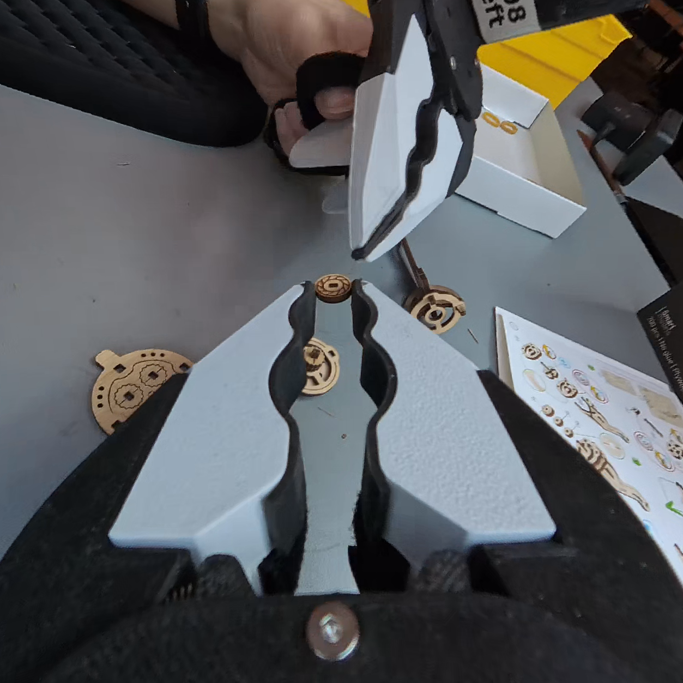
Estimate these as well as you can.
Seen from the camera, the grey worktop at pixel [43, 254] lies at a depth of 0.184 meters.
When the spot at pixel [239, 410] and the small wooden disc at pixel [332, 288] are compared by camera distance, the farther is the small wooden disc at pixel [332, 288].
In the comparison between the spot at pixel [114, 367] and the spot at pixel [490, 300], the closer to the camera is the spot at pixel [114, 367].
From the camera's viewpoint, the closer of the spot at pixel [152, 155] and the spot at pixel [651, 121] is the spot at pixel [152, 155].
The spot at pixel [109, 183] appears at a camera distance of 0.217 meters.
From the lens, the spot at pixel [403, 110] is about 0.158 meters away.
